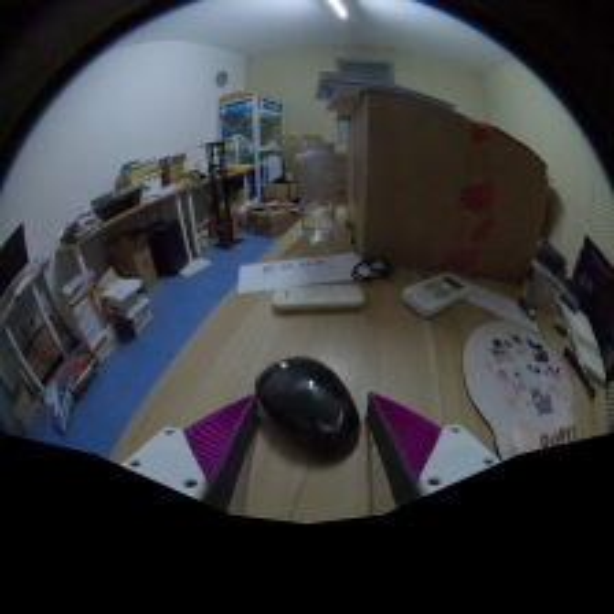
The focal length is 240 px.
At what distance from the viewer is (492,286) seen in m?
0.367

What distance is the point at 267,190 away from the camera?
288.6 centimetres

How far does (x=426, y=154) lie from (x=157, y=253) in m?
2.176

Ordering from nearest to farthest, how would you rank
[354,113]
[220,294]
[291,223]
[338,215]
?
[354,113]
[338,215]
[220,294]
[291,223]

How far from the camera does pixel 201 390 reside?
0.694ft

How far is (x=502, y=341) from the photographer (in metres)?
0.245

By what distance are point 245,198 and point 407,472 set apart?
10.664ft

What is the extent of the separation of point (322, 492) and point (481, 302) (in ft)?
1.197

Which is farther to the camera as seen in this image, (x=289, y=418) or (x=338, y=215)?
(x=338, y=215)

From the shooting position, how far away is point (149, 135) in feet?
5.116

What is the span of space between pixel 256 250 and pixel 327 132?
2.309 meters

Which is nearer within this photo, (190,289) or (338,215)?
(338,215)

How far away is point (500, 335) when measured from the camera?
0.834 ft

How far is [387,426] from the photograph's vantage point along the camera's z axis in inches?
4.46

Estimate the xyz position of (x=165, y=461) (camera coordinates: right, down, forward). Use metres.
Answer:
(-0.059, 0.065, 0.070)

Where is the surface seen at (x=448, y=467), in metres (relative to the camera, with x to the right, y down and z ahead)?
(0.056, 0.064, 0.066)

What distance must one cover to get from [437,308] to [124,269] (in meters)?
2.195

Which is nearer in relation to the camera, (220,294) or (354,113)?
(354,113)

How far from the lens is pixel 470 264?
381mm

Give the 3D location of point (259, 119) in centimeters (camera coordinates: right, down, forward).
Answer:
(-64.4, -248.7, 240.3)

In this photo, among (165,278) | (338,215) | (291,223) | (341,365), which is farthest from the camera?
(291,223)

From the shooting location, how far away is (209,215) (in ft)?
8.823

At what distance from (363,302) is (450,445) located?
0.255 m
